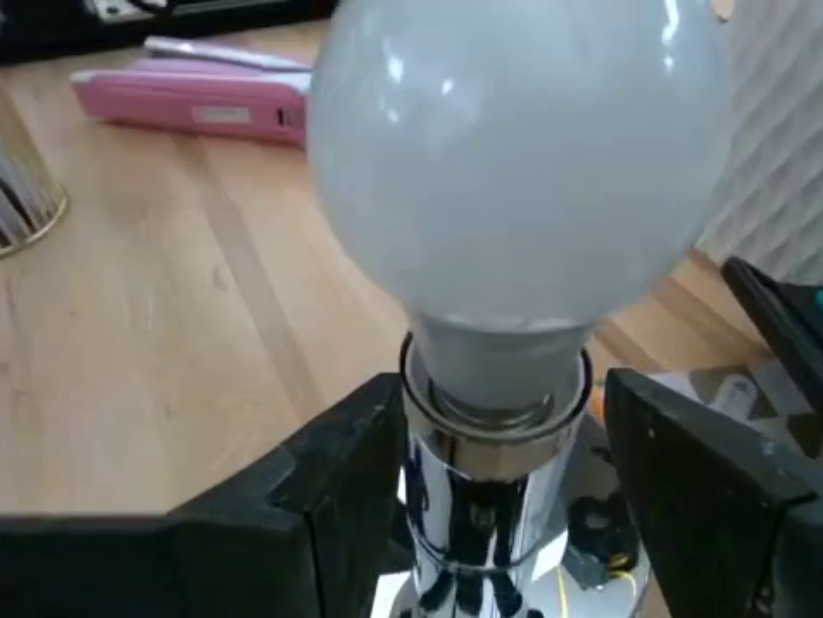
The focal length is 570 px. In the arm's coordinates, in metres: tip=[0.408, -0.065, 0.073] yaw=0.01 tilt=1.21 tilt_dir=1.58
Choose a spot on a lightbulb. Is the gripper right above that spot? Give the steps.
Lightbulb: pixel (518, 147)
Spot straight below the gripper: (490, 577)
Offset right in the image: about -0.003 m
Offset up in the image: about -0.014 m, ignoring height (the point only appears above the landing spot because of the viewpoint)
Image right, in the arm's axes = (cos(yaw), sin(yaw)) = (cos(0.01), sin(0.01)) = (1.000, 0.010)
Image up, in the arm's axes = (-sin(yaw), cos(yaw)) = (-0.010, 1.000)
Move = offset right * image right + offset up * image up = -0.003 * (1.000, 0.010) + (-0.014) * (-0.010, 1.000) = (-0.003, -0.014) m
New position = tip + move = (0.408, -0.065) + (-0.003, -0.014) = (0.405, -0.079) m
Distance to move = sqrt((-0.003)^2 + (-0.014)^2) = 0.014 m
Lined up (within 0.02 m)? 0.014 < 0.02, so yes
